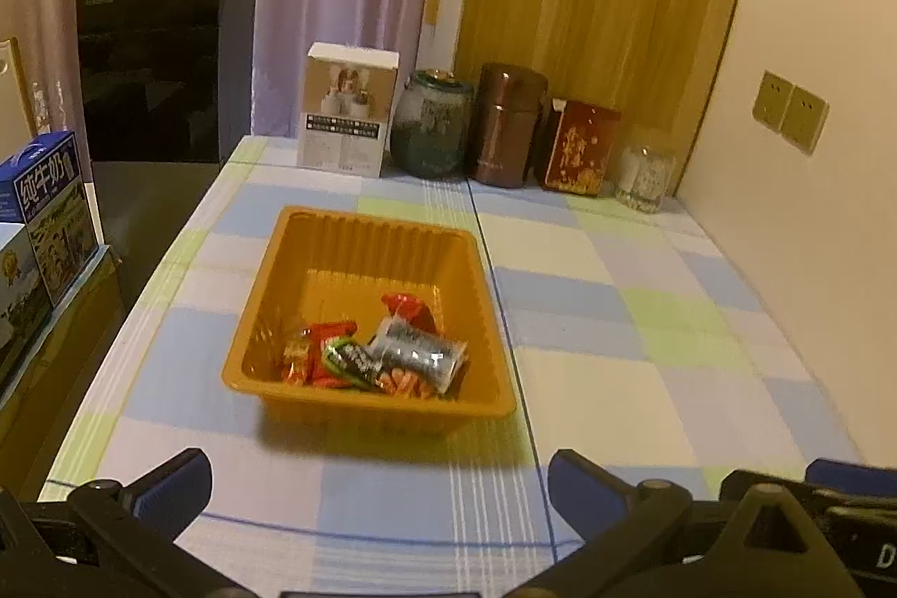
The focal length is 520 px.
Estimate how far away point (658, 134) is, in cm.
79.1
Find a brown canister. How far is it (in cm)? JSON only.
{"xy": [511, 93], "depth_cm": 72.6}
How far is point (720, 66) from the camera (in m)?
0.732
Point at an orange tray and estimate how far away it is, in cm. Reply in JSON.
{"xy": [326, 265], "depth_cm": 57.2}
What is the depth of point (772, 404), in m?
0.486
